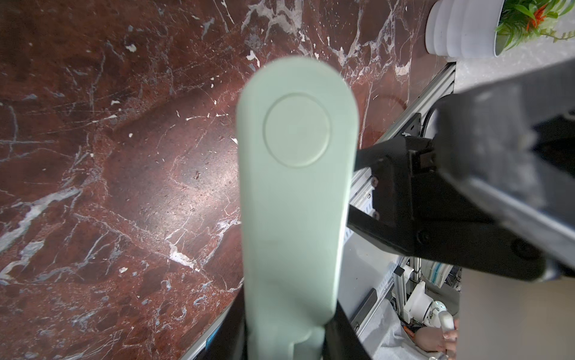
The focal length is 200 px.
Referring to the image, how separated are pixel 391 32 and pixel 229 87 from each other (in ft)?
1.05

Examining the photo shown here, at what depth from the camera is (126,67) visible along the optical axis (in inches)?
6.32

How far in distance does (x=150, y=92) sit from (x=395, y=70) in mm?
415

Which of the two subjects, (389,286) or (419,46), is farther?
(389,286)

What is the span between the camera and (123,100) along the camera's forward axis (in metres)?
0.17

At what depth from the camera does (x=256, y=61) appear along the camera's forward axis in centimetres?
22.3

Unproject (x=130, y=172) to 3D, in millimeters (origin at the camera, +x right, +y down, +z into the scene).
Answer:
(-140, -5, 181)

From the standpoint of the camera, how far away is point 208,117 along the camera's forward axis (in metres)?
0.21

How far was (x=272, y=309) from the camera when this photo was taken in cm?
6.3

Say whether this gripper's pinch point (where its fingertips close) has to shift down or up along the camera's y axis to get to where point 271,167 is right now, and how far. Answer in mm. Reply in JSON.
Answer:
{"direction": "up", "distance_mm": 53}

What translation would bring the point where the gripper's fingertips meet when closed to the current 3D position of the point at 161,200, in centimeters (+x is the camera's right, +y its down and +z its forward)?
(-12.6, -3.0, 10.7)

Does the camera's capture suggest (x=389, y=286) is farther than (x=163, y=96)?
Yes

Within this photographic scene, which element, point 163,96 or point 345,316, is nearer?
point 345,316

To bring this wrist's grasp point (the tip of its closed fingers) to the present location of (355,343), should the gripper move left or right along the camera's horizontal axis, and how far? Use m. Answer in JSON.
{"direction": "right", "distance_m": 0.021}

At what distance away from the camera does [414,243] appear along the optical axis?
120 mm

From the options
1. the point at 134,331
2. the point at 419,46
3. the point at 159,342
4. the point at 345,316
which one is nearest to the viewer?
the point at 345,316

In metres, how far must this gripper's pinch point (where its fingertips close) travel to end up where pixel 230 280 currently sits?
0.22

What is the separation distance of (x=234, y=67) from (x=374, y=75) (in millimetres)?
264

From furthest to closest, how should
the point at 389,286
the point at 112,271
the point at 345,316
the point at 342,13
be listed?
the point at 389,286, the point at 342,13, the point at 112,271, the point at 345,316

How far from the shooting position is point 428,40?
42.3 cm

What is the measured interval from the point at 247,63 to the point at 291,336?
8.97 inches

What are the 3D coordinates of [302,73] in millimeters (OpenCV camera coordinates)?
(4, -22, 45)

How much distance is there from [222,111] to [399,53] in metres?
0.37

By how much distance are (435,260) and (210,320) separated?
0.29m

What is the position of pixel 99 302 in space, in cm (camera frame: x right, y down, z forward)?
(-18.0, 11.1, 19.4)

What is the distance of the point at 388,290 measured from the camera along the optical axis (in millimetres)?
749

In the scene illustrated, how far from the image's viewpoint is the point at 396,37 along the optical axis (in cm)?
36.4
